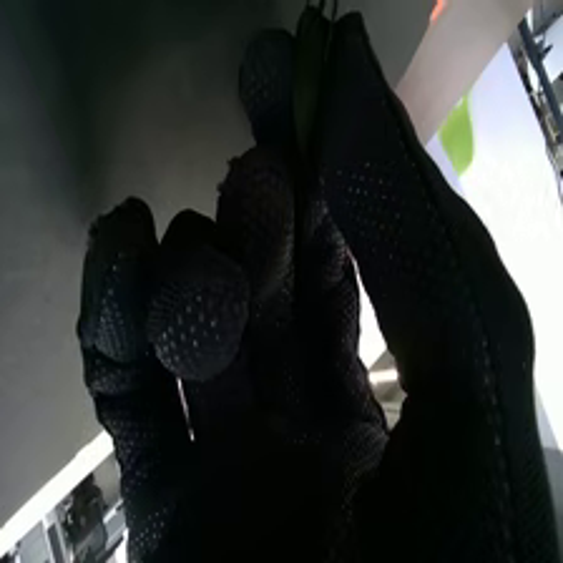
i need the depth for the surface at [101, 96] 0.100 metres.
Could you estimate how far the surface at [177, 49] is from the camera? 0.105 metres.
What's the distance to the surface at [164, 51] from the camera position? 0.103 metres.
I'd like the distance from the camera to the surface at [202, 23]. 0.105 metres.
Would you say the surface at [96, 36] sits under 0.04 metres away from the camera? Answer yes or no. No.
Say whether the surface at [134, 41] is located less than 0.04 metres from the camera that shot this. Answer yes or no. No.
Tell me if the surface at [134, 81] is beyond 0.2 metres from the camera. Answer yes or no. No.
